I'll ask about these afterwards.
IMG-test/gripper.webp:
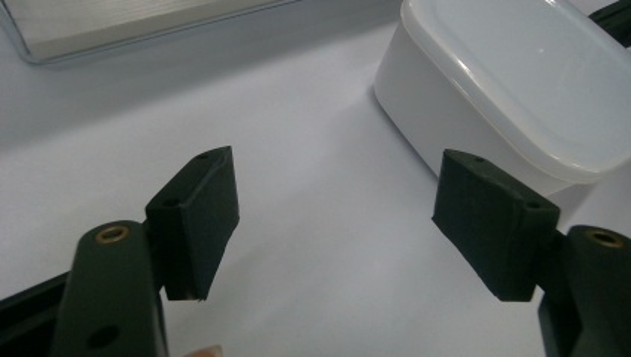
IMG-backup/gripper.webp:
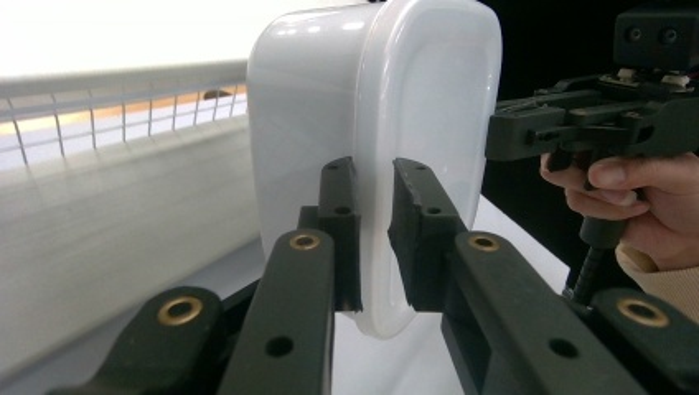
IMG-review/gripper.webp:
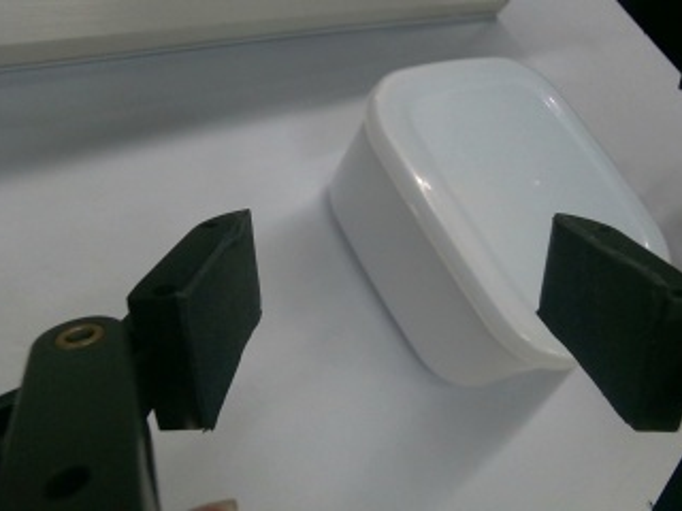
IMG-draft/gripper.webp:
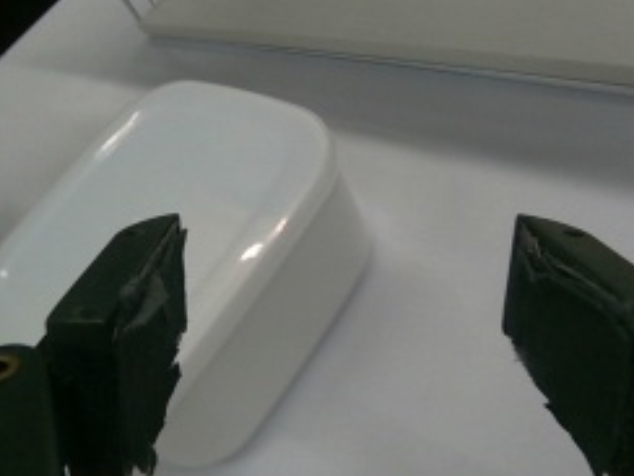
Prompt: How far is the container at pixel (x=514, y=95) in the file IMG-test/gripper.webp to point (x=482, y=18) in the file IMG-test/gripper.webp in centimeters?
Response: about 5.1cm

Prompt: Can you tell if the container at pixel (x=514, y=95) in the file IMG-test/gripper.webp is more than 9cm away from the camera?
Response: yes

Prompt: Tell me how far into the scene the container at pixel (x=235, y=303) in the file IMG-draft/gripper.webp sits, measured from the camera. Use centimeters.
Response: about 16.4cm

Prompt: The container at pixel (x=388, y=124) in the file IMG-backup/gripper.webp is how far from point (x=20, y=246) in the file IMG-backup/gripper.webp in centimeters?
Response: about 28.2cm

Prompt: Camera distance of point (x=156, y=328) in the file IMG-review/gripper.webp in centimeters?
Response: about 7.5cm

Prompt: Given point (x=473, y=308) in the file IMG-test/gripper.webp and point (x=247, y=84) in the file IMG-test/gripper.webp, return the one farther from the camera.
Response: point (x=247, y=84) in the file IMG-test/gripper.webp

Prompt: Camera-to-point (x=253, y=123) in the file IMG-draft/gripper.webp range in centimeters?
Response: about 19.6cm

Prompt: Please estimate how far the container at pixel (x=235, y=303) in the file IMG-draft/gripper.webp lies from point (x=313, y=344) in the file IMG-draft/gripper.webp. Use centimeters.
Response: about 5.7cm

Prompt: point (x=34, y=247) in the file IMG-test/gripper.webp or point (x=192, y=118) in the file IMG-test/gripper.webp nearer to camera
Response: point (x=34, y=247) in the file IMG-test/gripper.webp

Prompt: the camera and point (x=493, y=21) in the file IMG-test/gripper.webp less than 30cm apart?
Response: yes

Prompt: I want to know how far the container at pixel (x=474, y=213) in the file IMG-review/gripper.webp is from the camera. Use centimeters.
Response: about 15.6cm

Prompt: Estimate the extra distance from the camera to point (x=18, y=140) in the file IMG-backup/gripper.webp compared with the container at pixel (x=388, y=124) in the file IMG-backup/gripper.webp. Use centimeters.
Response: about 16.9cm

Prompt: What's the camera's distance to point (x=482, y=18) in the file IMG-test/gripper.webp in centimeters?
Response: about 16.2cm

